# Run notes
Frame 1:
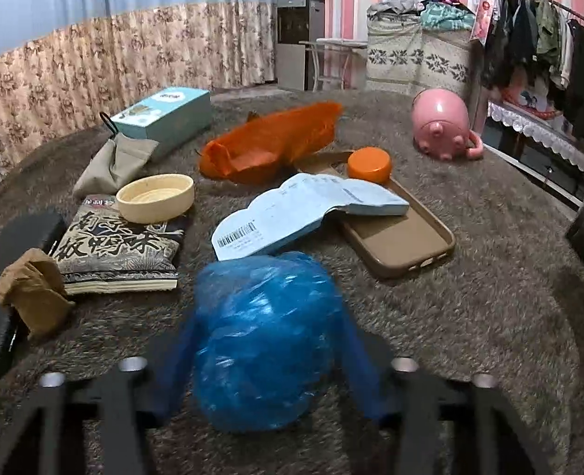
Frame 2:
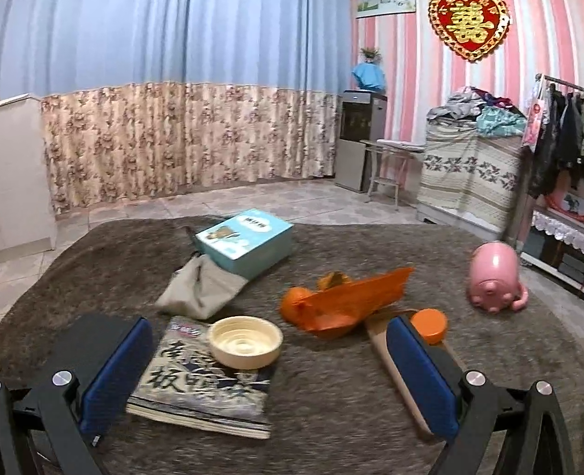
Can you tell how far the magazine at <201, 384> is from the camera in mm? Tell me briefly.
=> Maybe 180 millimeters.
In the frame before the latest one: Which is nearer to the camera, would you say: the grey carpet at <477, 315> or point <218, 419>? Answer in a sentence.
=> The nearer one is point <218, 419>.
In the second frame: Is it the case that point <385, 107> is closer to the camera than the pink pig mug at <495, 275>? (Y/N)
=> N
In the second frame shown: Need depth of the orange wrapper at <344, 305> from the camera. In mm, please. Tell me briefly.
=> 258 millimeters or so.
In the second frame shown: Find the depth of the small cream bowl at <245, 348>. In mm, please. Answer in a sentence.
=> It's about 222 millimeters away.
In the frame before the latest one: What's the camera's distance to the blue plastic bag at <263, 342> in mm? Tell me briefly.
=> 81 millimeters.
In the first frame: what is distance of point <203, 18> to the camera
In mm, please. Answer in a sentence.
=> I'd estimate 1894 millimeters.
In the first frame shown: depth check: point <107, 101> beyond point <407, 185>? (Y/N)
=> Y
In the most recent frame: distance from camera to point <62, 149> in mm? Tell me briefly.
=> Estimated at 1537 millimeters.
